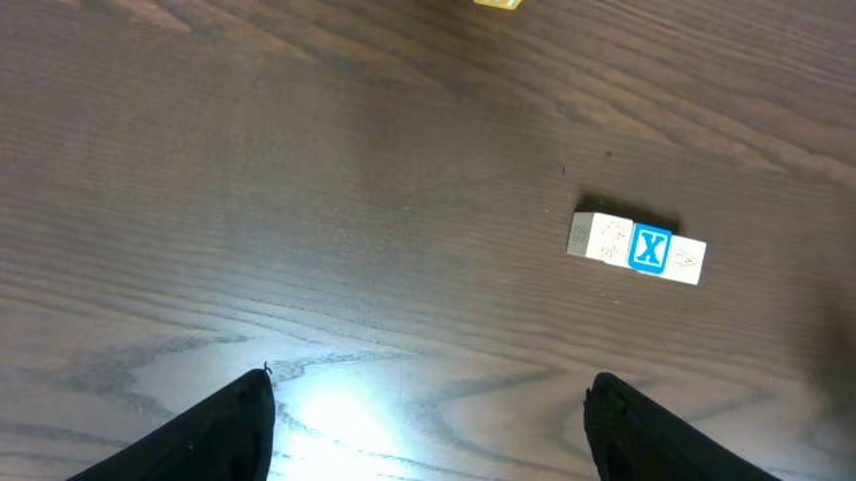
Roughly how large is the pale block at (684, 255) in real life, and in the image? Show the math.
Physical size ≈ 2.9 cm
Endpoints: (678, 281), (689, 240)
Apparent size = √((689 − 678)² + (281 − 240)²) = 42 px
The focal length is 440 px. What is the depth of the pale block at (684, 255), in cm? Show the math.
Depth = focal length × physical size / apparent size = 440 × 2.9 / 42 = 30.4 cm
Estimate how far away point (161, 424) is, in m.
0.270
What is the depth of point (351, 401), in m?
0.292
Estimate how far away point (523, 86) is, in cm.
30.1
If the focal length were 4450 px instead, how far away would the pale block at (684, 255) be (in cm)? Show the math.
Depth = focal length × physical size / apparent size = 4450 × 2.9 / 42 = 307.3 cm
